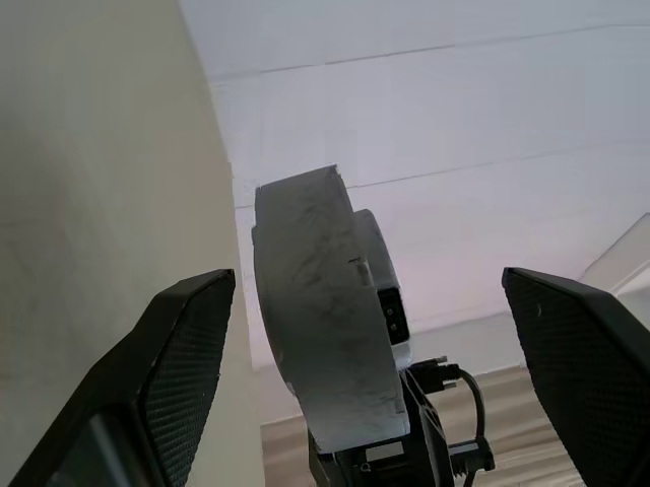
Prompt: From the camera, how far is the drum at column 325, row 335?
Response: Approx. 10 centimeters.

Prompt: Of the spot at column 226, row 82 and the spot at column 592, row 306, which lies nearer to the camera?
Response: The spot at column 592, row 306.

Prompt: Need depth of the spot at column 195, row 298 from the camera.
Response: Approx. 8 centimeters.

